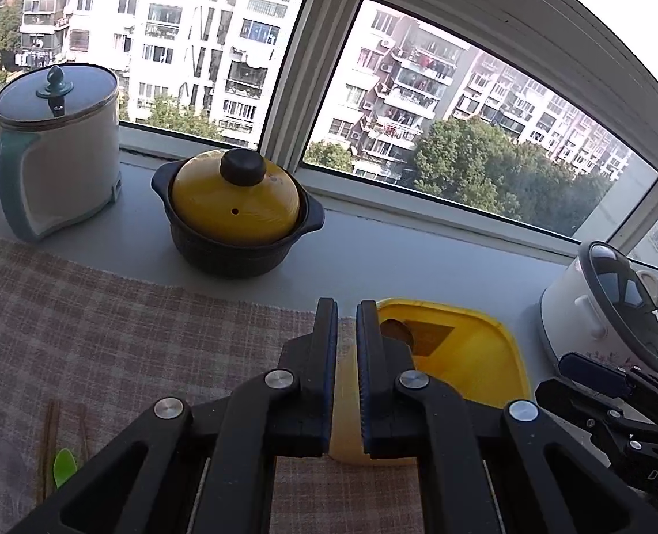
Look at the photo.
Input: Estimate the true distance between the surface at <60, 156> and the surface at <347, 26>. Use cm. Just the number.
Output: 36.8
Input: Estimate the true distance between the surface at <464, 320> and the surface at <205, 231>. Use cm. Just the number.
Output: 25.4
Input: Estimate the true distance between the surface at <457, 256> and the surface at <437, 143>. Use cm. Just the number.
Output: 19.2
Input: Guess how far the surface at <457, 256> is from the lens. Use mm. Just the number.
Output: 574
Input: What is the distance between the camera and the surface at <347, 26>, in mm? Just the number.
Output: 364
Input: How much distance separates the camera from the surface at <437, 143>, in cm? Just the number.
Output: 53.6
